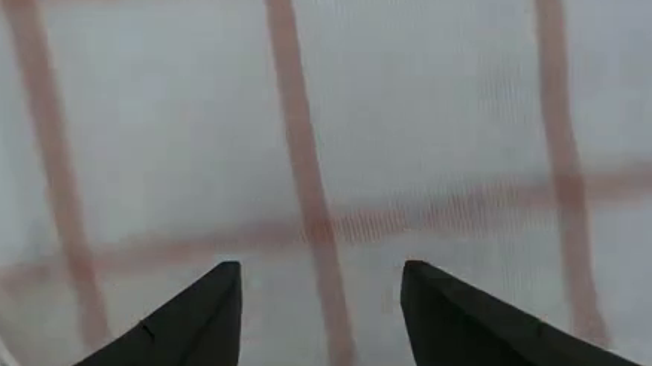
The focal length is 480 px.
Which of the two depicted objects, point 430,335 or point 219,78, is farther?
point 219,78

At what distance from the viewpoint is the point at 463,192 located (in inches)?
4.91

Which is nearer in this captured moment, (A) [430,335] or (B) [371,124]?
(A) [430,335]

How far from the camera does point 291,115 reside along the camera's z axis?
12.5 centimetres

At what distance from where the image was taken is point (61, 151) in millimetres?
127

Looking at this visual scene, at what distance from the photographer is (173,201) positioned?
12.8cm

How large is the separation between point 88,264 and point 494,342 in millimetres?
109

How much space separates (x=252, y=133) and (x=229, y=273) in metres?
0.043

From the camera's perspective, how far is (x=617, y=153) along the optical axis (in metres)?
0.122

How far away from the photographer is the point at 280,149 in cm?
12.5

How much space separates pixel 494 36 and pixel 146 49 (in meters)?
0.088

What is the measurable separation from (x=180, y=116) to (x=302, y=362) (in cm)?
7.4

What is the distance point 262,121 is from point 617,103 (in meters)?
0.086

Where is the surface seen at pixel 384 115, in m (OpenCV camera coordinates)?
(0.014, -0.017, 0.124)

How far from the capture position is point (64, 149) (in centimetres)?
12.7

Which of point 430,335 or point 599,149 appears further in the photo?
point 599,149

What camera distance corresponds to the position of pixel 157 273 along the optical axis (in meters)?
0.130

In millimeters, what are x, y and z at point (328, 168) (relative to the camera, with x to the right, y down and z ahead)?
(0, -4, 125)

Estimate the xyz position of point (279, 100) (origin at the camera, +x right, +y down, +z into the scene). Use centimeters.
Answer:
(-1.2, -2.1, 12.4)

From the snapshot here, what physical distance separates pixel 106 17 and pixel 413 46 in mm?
80

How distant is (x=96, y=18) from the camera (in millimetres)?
124
